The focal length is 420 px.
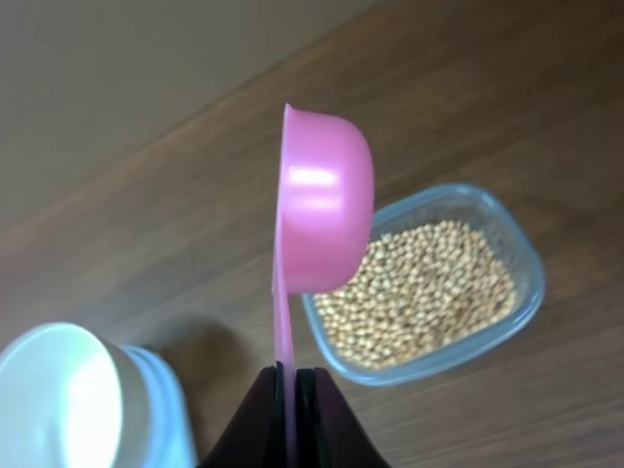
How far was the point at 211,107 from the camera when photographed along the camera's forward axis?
54.6 cm

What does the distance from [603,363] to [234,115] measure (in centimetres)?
44.7

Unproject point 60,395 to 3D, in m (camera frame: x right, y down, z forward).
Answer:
(-0.245, 0.157, 0.398)

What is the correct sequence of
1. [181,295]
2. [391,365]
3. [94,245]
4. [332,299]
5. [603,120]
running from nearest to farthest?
[391,365] < [332,299] < [603,120] < [181,295] < [94,245]

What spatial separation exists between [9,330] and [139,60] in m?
0.381

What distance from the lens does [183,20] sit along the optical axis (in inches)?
17.45

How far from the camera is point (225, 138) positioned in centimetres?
51.6

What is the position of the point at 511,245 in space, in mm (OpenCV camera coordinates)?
(137, 8, 294)

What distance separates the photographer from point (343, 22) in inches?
20.37

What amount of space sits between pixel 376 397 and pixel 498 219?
172mm

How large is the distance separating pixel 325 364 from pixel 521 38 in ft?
1.222

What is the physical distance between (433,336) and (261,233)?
213mm

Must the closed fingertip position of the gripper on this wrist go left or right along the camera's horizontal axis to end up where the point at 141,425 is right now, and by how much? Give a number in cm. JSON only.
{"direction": "left", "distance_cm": 13.5}

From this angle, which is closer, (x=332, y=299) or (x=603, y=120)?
(x=332, y=299)

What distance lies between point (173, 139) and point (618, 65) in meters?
0.486

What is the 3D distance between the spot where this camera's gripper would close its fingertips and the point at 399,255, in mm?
250

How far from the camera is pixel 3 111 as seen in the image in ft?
1.481

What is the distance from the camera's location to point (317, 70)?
0.504 m

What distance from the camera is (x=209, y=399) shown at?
398 mm

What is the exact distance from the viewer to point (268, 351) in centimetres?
39.4

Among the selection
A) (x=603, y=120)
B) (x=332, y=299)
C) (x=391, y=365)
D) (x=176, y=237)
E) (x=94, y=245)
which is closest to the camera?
(x=391, y=365)

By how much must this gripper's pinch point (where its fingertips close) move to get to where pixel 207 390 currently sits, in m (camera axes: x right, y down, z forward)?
(-0.097, 0.116, 0.307)

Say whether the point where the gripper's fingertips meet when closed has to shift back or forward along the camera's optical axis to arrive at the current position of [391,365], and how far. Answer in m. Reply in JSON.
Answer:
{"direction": "forward", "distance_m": 0.191}

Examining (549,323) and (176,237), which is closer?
(549,323)

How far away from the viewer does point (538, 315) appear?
33.1cm

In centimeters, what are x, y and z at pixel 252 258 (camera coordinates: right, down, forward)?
(-6.2, 2.5, 43.9)
